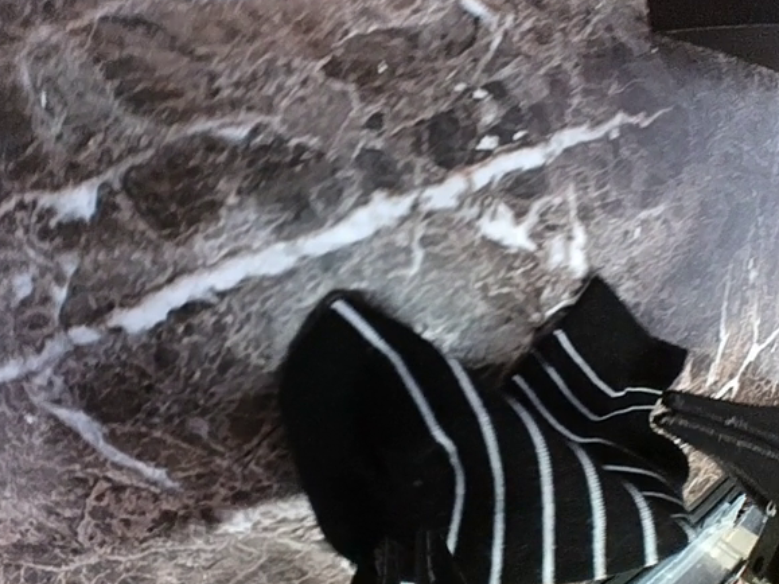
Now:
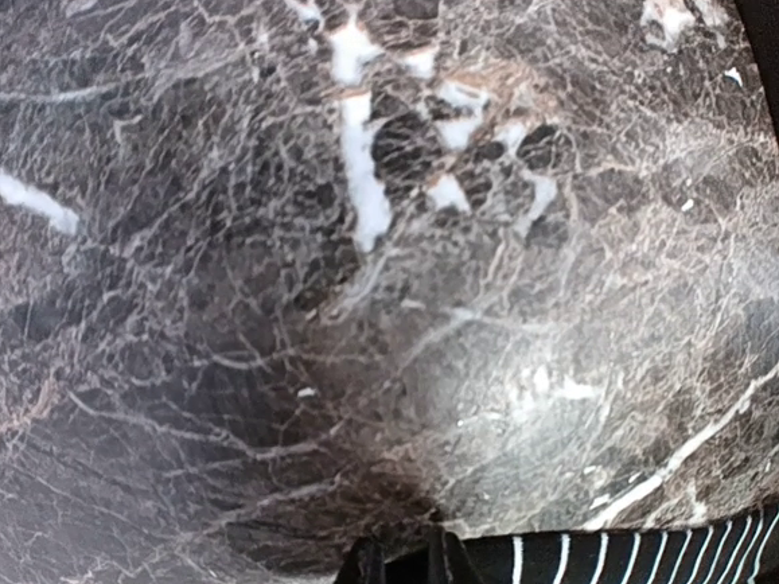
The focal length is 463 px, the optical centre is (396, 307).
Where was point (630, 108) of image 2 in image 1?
out of view
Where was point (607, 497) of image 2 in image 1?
[494, 142]
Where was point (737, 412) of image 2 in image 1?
[608, 134]
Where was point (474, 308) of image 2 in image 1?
out of view
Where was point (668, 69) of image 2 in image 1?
out of view
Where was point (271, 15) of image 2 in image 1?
out of view
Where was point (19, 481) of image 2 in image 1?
out of view
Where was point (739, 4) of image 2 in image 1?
out of view
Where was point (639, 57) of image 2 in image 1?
out of view
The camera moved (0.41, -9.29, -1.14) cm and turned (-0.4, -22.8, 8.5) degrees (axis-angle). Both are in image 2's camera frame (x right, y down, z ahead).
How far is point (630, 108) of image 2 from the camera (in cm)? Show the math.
In image 1: out of view, so can't triangulate
Depth ~ 7.6 cm
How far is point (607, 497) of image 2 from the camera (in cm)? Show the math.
In image 1: (494, 142)
Lens distortion: too large to triangulate
Depth ~ 9.9 cm
